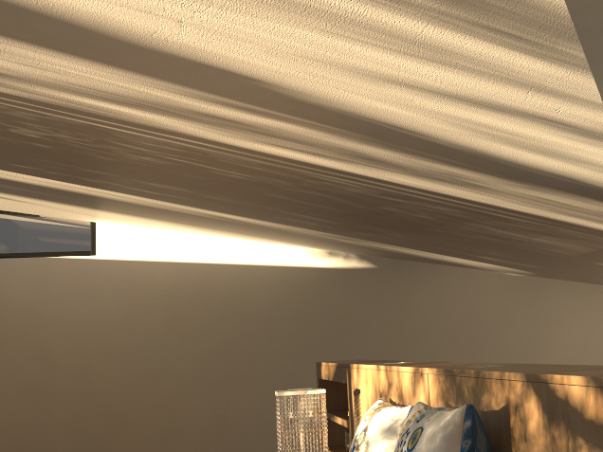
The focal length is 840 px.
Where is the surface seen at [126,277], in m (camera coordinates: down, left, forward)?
(0.45, 1.54, 7.47)

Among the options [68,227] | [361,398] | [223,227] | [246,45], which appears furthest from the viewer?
[68,227]

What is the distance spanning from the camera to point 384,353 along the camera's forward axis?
7639mm

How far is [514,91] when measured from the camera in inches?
122

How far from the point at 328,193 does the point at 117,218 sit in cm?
262

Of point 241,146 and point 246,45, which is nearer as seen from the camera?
point 246,45

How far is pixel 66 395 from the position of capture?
23.8 feet

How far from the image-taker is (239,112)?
12.4ft

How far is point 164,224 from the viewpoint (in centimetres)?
725

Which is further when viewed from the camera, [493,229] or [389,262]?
[389,262]

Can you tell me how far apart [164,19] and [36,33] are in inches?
22.7

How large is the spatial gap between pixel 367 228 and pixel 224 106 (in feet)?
9.25

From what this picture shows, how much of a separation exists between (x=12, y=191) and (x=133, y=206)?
90 centimetres

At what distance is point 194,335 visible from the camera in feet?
24.5

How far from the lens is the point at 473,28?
2.61 meters

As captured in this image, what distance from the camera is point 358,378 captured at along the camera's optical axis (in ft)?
13.9

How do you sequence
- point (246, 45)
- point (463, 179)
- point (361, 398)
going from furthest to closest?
point (463, 179), point (361, 398), point (246, 45)

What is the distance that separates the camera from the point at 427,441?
2.19 m

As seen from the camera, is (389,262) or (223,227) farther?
(389,262)

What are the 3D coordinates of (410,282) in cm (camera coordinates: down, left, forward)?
(53, -101, 777)

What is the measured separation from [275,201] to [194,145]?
4.36ft

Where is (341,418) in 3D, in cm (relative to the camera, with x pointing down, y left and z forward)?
(111, -23, 482)

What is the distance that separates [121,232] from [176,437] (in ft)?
6.10
